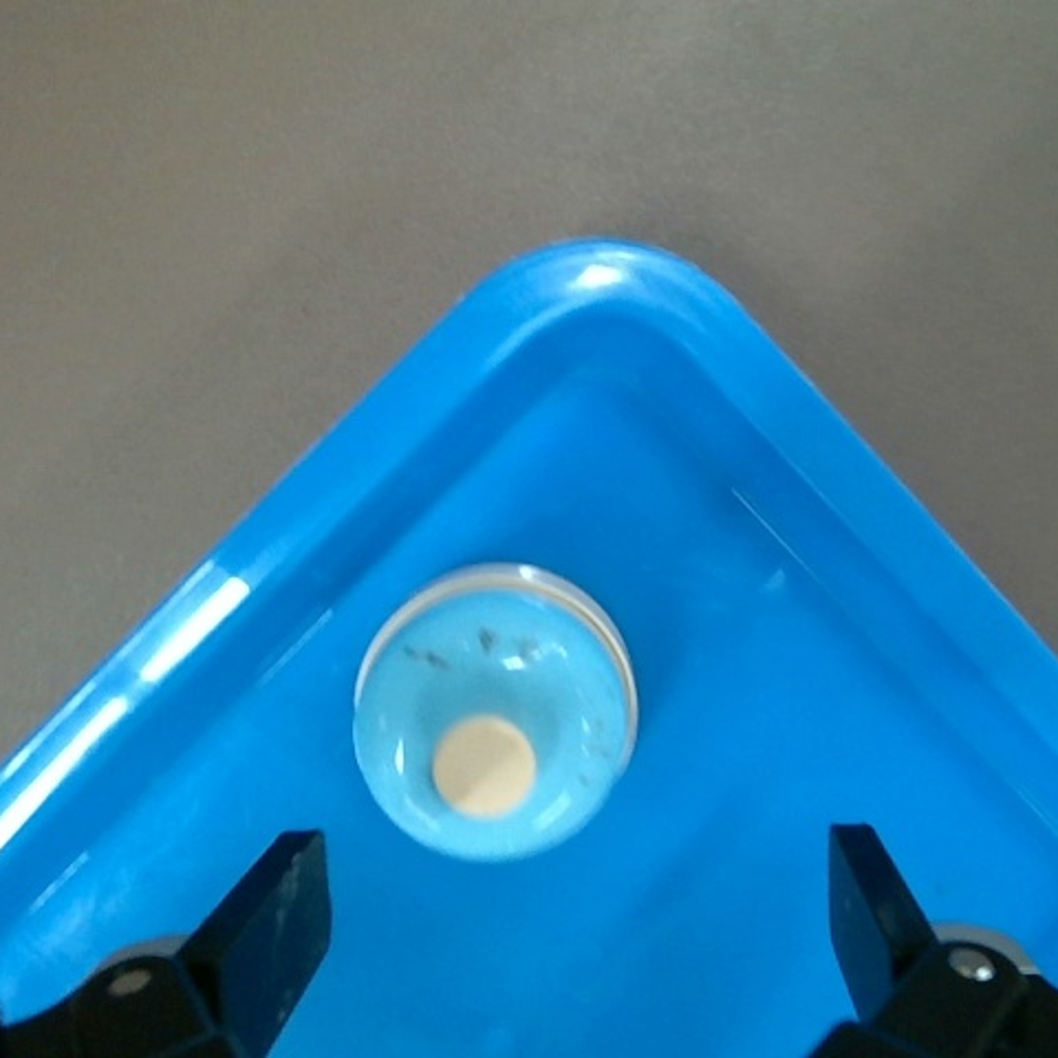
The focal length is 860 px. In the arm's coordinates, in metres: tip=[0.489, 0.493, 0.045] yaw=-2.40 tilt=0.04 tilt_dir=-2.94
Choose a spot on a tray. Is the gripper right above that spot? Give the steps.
Tray: pixel (600, 428)
Spot straight below the gripper: (577, 815)
Gap right in the picture ≈ 0.006 m
Gap up in the picture ≈ 0.078 m
Picture right, in the arm's axes = (cos(yaw), sin(yaw)) = (cos(-2.40), sin(-2.40)) = (-0.737, -0.675)
Picture up, in the arm's axes = (-sin(yaw), cos(yaw)) = (0.675, -0.737)
Move = gap right · picture right + gap up · picture up = 0.006 · (-0.737, -0.675) + 0.078 · (0.675, -0.737) = (0.048, -0.062) m
New position = tip + move = (0.489, 0.493) + (0.048, -0.062) = (0.537, 0.431) m
Distance to move = √(0.048² + (-0.062)²) = 0.078 m
Lined up (within 0.02 m)? 0.078 ≥ 0.02, so no
